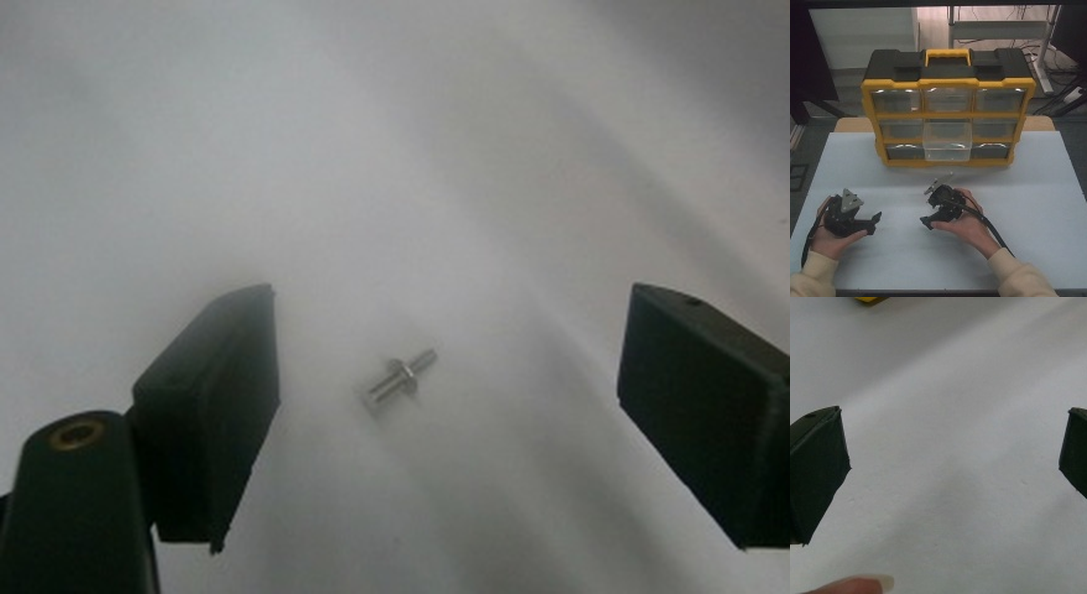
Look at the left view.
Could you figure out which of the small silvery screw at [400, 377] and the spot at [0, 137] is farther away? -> the spot at [0, 137]
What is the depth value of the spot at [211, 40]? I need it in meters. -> 0.156 meters
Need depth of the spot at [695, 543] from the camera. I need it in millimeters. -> 110 millimeters
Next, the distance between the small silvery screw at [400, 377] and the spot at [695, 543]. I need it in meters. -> 0.070 meters
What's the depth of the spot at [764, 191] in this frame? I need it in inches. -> 5.1 inches
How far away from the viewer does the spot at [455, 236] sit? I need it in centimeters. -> 13.4 centimeters
